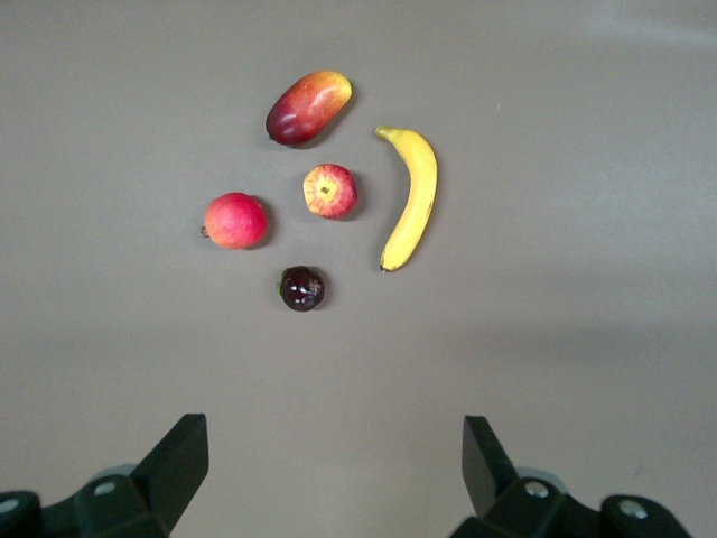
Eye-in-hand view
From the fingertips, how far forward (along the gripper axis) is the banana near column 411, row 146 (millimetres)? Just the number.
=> 402
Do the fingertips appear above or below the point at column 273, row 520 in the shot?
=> above
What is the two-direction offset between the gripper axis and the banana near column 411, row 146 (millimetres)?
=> right by 72, up by 189
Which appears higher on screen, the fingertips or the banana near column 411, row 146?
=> the banana near column 411, row 146
